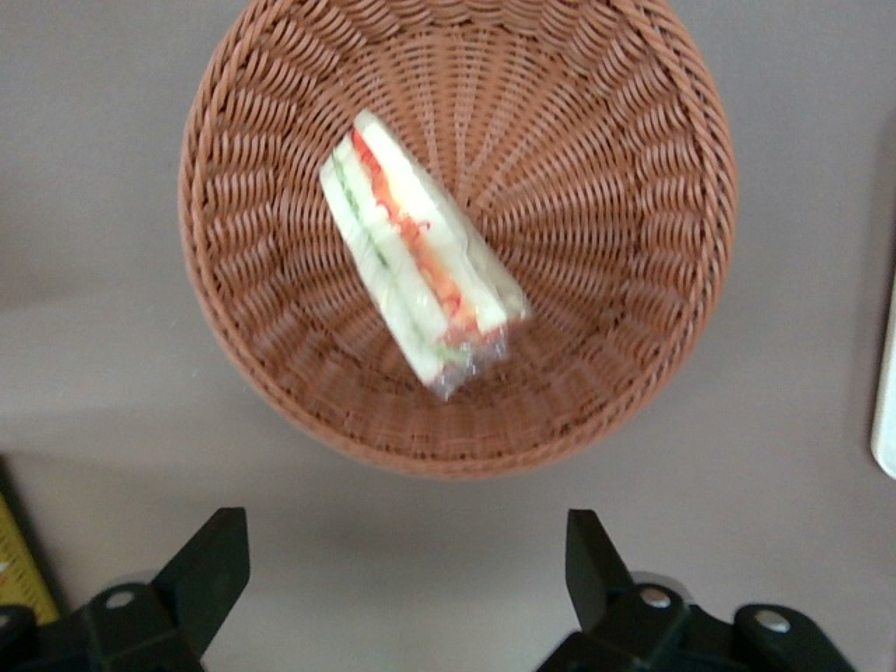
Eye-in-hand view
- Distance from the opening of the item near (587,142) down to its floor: 4.5 centimeters
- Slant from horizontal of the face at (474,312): 28 degrees
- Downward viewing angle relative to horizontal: 70 degrees
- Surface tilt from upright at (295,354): 30 degrees
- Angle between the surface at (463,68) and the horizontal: 3 degrees
